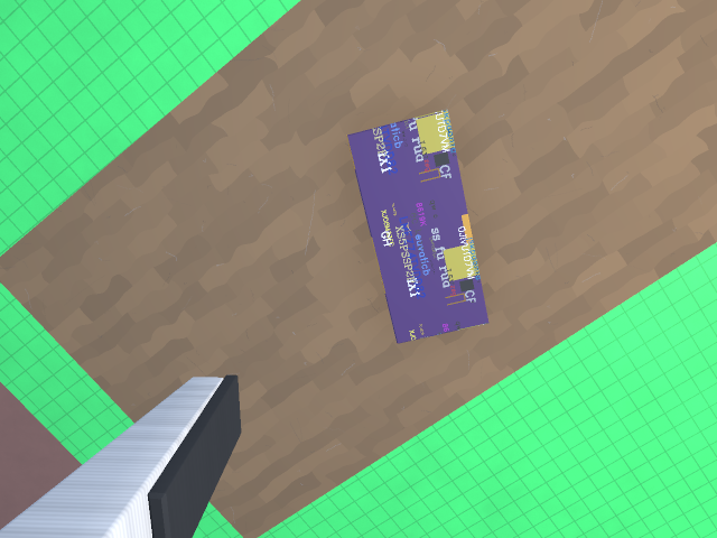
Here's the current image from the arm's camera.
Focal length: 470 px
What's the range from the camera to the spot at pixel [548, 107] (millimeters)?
334 mm
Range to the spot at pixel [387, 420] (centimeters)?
39.4 cm
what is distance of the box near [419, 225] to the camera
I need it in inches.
12.8 in
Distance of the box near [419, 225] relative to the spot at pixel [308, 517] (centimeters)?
28.3 cm
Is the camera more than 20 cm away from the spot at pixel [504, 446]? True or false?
true
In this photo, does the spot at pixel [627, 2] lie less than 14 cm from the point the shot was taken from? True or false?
false
